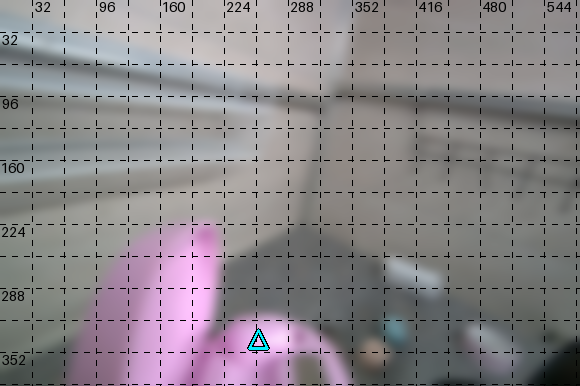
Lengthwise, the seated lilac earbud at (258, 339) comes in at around 0.8 inches.
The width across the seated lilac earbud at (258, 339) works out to 0.6 inches.
